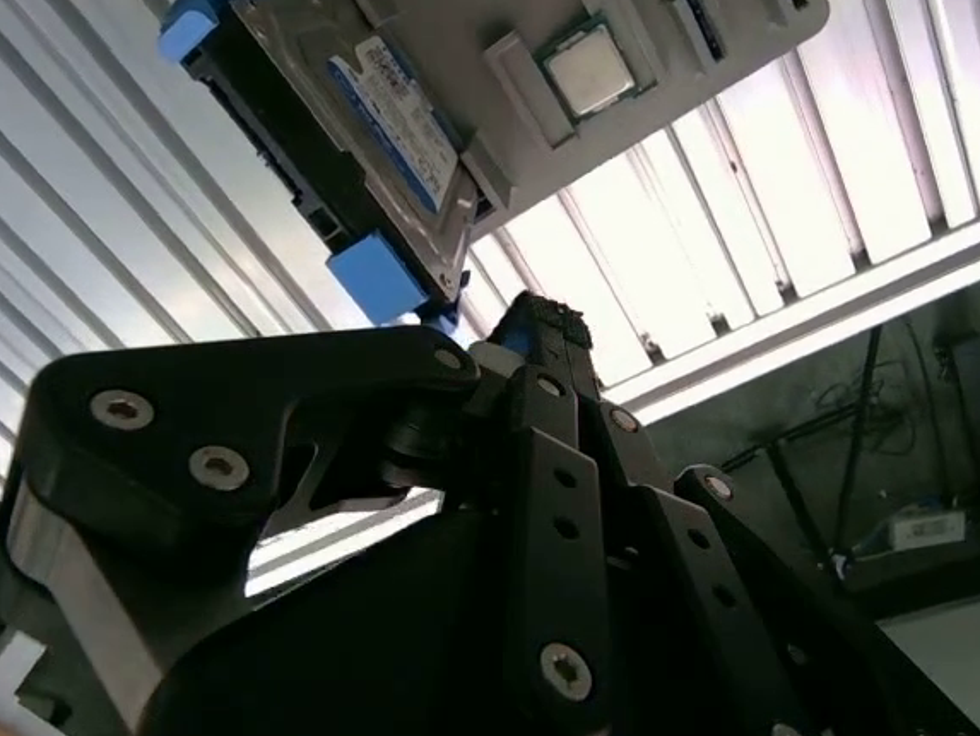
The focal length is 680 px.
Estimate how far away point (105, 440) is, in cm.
6.9
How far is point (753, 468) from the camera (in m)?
1.46
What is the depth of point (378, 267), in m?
0.20
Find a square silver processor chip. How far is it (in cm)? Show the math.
Location: (589, 69)
Opposite edges: (571, 38), (607, 104)
Apparent size = sqrt((607 - 571)**2 + (104 - 38)**2) = 75 px
True size ~ 3.3 cm
Distance from the camera = focal length * true size / apparent size = 680 * 3.3 / 75 = 29.9 cm
